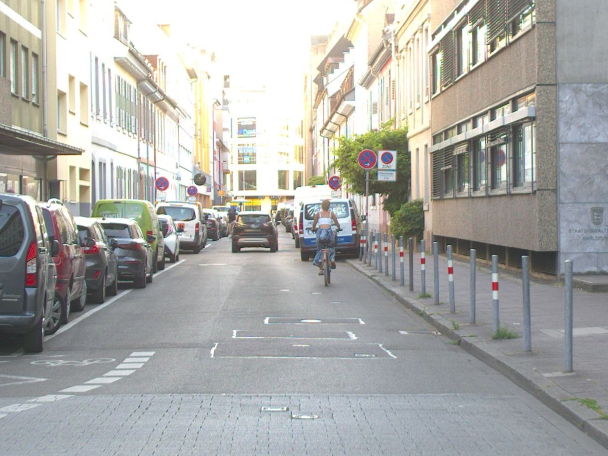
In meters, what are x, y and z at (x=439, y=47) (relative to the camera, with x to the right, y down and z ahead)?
(4.42, -5.86, 54.53)

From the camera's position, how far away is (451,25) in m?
50.0

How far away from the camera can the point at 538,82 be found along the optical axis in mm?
32340

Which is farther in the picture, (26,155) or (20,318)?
(26,155)

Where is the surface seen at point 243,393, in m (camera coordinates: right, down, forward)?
(-0.51, 1.40, 14.24)

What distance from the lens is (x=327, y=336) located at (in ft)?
67.1

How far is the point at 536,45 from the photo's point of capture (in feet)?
107

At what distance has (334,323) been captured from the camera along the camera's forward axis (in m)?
22.9

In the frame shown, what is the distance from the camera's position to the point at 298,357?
1770cm

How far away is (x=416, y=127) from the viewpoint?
2398 inches

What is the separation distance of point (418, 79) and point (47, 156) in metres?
21.7

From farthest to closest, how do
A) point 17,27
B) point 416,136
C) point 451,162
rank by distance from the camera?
point 416,136 → point 451,162 → point 17,27

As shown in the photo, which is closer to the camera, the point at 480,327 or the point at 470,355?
the point at 470,355

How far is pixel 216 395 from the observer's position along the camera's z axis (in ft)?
46.2

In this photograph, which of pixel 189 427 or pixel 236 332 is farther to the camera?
pixel 236 332

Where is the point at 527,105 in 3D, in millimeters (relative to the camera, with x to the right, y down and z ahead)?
(4560, -2484, 33973)

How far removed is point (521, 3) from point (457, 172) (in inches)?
553

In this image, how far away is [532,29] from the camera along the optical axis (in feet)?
111

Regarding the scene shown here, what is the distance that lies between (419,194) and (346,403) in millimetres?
47993

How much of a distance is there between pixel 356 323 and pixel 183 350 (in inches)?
195

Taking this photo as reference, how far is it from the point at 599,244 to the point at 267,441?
20143 millimetres

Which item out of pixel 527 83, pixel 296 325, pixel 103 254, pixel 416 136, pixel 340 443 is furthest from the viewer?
pixel 416 136

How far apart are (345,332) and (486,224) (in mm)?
20598
